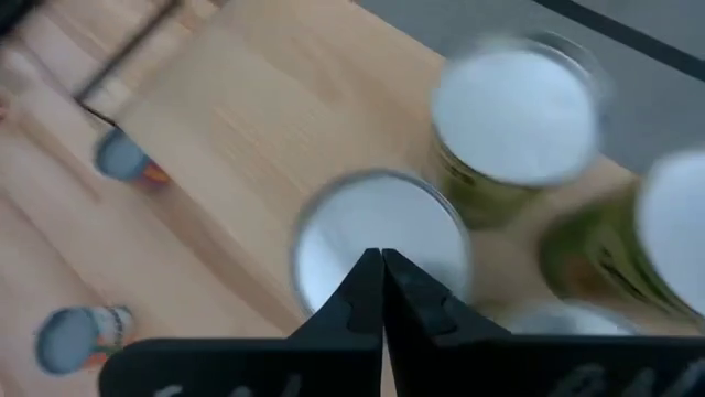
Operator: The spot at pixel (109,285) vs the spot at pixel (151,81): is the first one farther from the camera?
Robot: Yes.
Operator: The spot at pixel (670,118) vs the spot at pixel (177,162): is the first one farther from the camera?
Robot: Yes.
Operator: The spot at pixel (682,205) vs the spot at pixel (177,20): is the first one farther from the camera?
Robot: No.
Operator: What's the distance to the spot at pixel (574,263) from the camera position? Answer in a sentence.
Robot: In this image, the depth of the spot at pixel (574,263) is roughly 17.7 cm.
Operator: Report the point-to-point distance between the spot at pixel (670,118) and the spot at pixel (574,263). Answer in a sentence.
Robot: The vector from the spot at pixel (670,118) to the spot at pixel (574,263) has a length of 143.8 cm.
